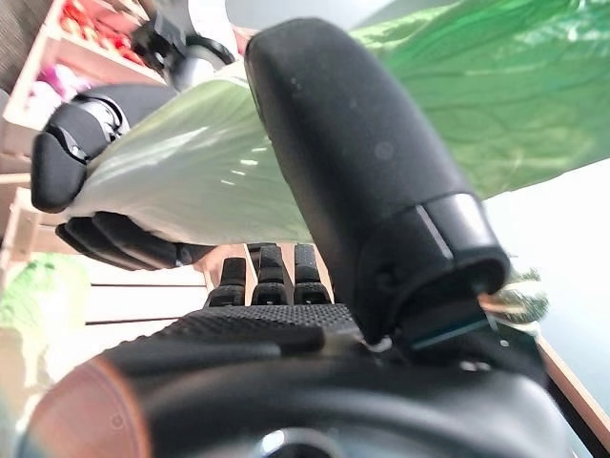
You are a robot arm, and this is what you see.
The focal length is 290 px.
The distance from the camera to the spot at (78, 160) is 6.2 in.
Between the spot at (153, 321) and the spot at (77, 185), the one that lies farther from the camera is the spot at (153, 321).
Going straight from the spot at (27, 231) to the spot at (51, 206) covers 14.7 in.
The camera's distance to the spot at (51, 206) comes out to 5.8 in.
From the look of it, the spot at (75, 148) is 6.1 in from the camera.
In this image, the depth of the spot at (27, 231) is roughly 16.2 in.
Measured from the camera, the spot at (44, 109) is 24.4 in away.
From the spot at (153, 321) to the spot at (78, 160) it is 17.9 in.
